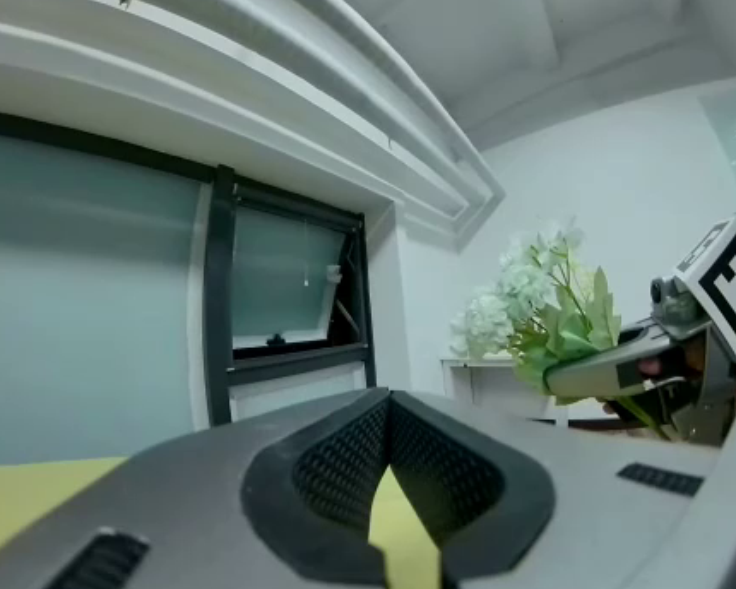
Depth of pixel 214,276 from the viewer?
Answer:
94 cm.
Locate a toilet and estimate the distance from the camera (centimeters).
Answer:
I can't tell, because I don't see any toilet.
How far from the camera would you say the flowers seen at 545,315 is?
Answer:
The depth is 18 cm.
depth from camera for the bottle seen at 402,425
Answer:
No bottle in view, so I can't say.
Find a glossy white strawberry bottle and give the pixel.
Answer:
I can't see the glossy white strawberry bottle here.
Is pixel 521,387 set back farther from the camera than pixel 377,83?
Answer:
Yes.
